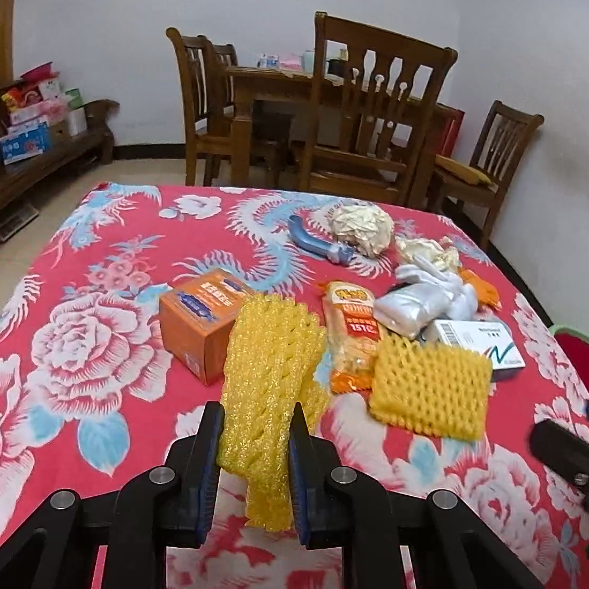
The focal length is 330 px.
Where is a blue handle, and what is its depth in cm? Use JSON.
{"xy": [318, 244], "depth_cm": 31.9}
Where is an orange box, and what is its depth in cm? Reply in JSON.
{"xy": [200, 325], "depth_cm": 17.5}
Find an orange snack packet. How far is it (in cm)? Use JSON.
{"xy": [352, 330], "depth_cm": 21.5}
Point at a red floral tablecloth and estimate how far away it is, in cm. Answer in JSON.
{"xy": [92, 346], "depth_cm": 21.2}
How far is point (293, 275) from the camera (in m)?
0.29
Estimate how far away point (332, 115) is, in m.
0.90
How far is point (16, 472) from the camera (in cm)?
13.8
